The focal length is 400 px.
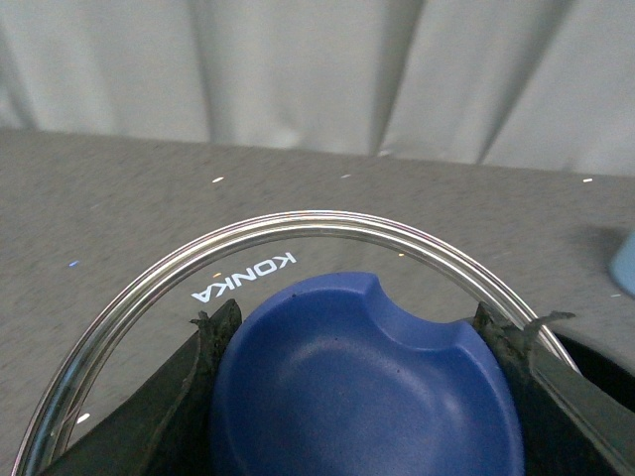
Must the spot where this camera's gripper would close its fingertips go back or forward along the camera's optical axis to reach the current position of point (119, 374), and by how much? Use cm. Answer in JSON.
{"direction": "forward", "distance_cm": 16.6}

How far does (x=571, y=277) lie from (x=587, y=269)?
0.024 m

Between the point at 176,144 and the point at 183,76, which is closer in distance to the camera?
the point at 183,76

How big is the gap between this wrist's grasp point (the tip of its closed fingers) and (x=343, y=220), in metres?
0.056

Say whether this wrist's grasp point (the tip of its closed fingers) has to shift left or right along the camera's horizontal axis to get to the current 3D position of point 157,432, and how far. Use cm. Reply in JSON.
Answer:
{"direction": "left", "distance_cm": 3.5}

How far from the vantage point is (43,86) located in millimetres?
415

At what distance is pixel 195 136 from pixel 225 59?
0.314 ft

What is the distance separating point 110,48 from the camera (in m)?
0.378

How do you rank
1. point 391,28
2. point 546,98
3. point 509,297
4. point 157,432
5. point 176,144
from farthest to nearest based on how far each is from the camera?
1. point 176,144
2. point 546,98
3. point 391,28
4. point 509,297
5. point 157,432

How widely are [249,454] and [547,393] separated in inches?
2.18

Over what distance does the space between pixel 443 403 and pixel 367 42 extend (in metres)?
0.354

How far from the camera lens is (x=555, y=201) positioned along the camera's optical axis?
0.431 meters

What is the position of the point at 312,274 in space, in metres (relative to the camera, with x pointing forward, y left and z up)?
(0.337, 0.004, -0.025)

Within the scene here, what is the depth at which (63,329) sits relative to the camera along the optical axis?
11.30 inches

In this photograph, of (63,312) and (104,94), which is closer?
(63,312)

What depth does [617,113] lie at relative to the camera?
0.418 metres

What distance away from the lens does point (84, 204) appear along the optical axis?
37.5cm

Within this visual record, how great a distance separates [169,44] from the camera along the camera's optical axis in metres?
0.373

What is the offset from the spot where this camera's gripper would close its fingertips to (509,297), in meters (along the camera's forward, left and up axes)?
(0.032, -0.055, 0.000)

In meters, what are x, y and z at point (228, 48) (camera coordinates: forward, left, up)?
(0.385, 0.086, 0.192)

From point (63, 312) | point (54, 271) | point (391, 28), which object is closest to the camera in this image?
point (63, 312)

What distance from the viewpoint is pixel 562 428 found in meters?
0.069

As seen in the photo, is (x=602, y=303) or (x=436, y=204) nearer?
(x=602, y=303)

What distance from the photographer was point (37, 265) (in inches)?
12.77

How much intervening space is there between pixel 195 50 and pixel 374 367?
38.3 cm

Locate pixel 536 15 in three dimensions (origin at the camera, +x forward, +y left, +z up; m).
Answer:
(0.355, -0.199, 0.207)

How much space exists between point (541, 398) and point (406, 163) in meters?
0.408
